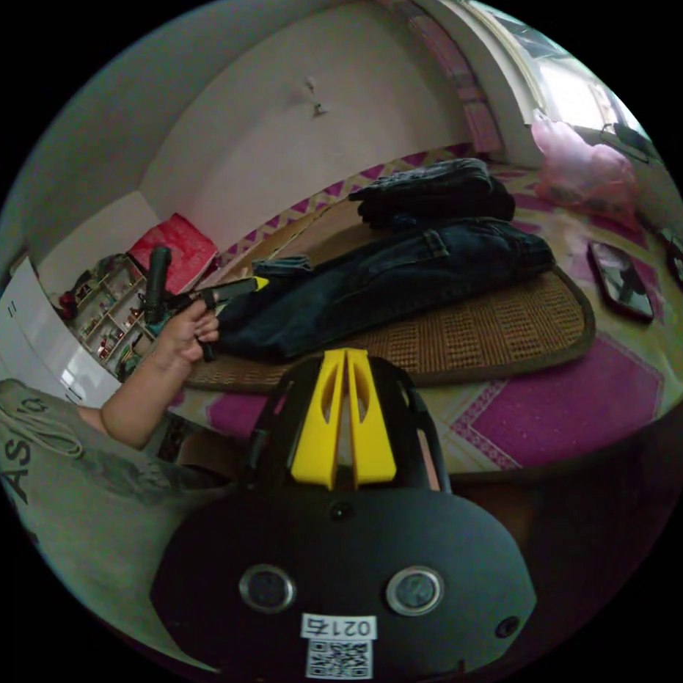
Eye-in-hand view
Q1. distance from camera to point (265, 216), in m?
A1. Roughly 2.42 meters

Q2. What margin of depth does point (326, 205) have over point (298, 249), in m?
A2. Roughly 1.03 meters

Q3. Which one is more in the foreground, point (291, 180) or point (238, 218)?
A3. Point (291, 180)

